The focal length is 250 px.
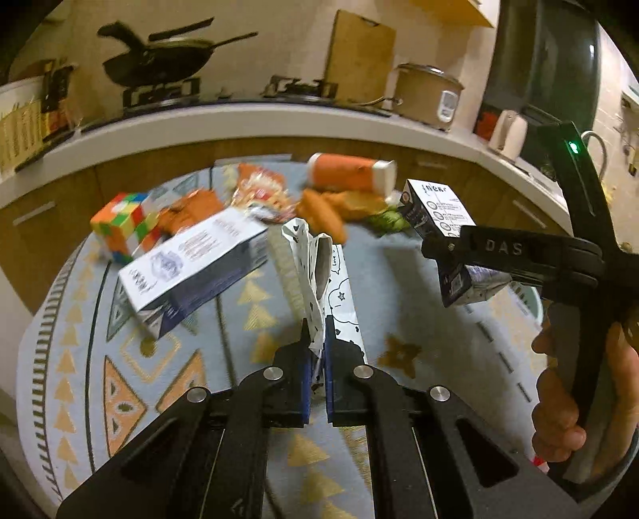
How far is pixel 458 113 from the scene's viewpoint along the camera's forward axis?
978mm

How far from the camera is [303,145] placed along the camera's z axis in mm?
430

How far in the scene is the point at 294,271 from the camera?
231mm

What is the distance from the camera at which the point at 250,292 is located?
206 mm

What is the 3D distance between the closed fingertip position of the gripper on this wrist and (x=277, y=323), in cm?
6.7

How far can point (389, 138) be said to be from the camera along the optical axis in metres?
0.483

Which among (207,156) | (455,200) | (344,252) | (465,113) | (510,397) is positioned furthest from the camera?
(465,113)

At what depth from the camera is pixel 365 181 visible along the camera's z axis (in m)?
0.292

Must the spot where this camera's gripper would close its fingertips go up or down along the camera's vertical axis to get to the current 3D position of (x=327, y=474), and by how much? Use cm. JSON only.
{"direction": "down", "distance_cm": 9.3}

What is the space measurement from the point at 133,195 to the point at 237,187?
0.130m

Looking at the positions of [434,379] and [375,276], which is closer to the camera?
[434,379]

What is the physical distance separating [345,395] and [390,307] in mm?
153

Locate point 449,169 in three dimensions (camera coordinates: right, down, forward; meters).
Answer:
(0.418, -0.306, 0.662)

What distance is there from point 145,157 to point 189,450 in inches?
16.66

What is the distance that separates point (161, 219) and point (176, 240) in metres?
0.103

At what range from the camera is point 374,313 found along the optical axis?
20.7cm

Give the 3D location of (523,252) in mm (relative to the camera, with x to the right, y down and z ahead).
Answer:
(99, -6, 88)

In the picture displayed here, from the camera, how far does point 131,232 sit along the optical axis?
18.6cm

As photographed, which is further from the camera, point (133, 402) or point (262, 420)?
point (133, 402)

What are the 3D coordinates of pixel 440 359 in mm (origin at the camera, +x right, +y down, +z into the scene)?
(104, 80, 179)

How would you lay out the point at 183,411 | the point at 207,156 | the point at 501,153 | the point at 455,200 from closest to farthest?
1. the point at 183,411
2. the point at 455,200
3. the point at 207,156
4. the point at 501,153

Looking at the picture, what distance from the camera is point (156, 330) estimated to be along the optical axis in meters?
0.152

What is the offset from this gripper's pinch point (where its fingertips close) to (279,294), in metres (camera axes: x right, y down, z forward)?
(-0.034, -0.010, 0.078)

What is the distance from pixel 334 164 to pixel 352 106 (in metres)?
0.361

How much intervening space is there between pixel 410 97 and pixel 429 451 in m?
0.978

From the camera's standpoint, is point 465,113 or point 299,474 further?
point 465,113

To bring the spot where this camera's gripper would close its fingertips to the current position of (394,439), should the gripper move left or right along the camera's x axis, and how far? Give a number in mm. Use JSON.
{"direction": "right", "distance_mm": 20}
